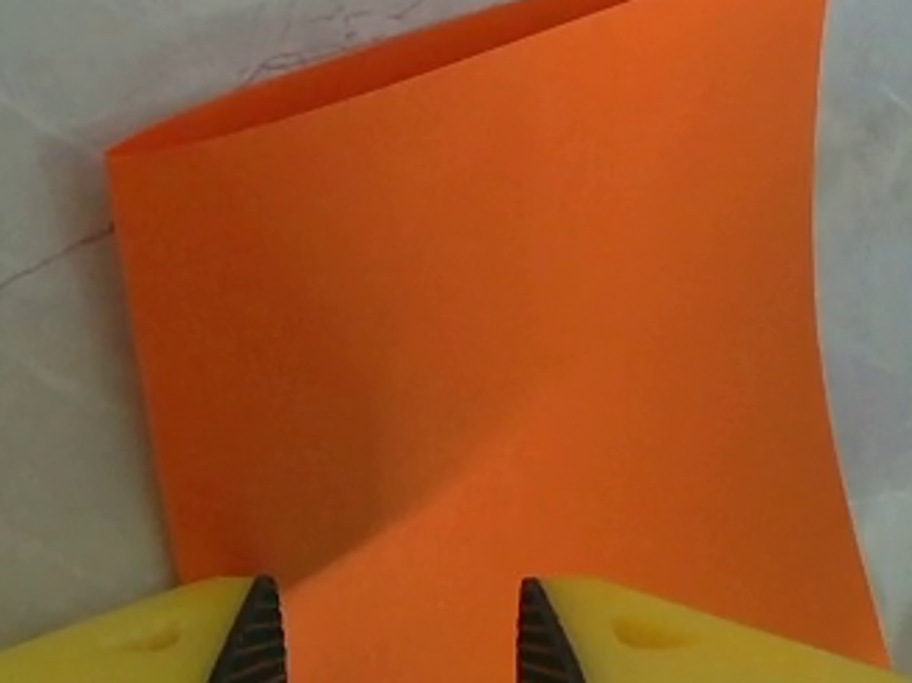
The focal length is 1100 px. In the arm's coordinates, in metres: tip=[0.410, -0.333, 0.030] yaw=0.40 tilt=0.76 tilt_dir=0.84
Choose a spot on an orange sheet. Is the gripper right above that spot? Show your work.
Orange sheet: at (467, 277)
Where the gripper would land: (333, 596)
Offset right in the image ≈ 0.015 m
Offset up in the image ≈ 0.027 m
Image right, in the arm's axes = (cos(yaw), sin(yaw)) = (cos(0.40), sin(0.40)) = (0.921, 0.389)
Image up, in the arm's axes = (-sin(yaw), cos(yaw)) = (-0.389, 0.921)
Move = offset right · image right + offset up · image up = 0.015 · (0.921, 0.389) + 0.027 · (-0.389, 0.921) = (0.003, 0.031) m
New position = tip + move = (0.410, -0.333) + (0.003, 0.031) = (0.413, -0.302) m
Length of the move = √(0.003² + 0.031²) = 0.031 m
Lined up (within 0.02 m)? 0.031 ≥ 0.02, so no
